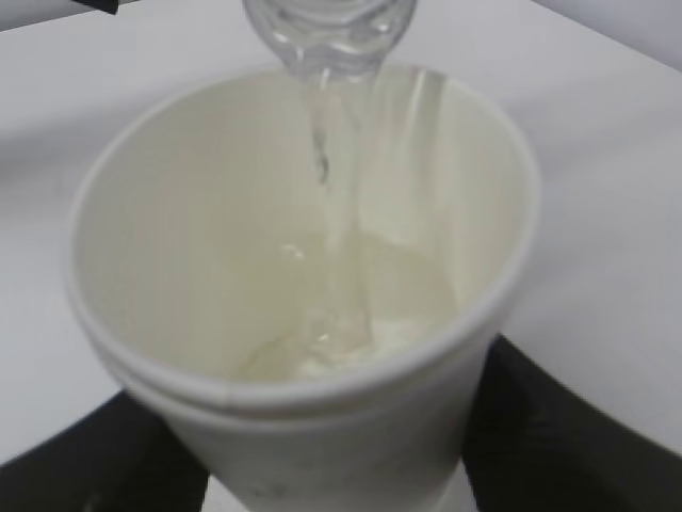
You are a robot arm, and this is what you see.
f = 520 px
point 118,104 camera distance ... 0.408 m
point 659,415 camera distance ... 0.198 m
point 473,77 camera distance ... 0.396 m
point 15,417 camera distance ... 0.218 m
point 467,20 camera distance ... 0.472 m
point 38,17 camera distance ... 0.572 m
